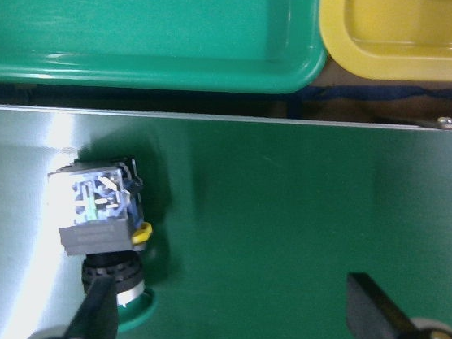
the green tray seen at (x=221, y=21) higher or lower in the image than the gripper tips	higher
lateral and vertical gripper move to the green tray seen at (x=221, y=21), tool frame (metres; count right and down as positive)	0.001, -0.129
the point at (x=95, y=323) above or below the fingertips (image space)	below
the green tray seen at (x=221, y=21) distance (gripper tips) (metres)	0.162
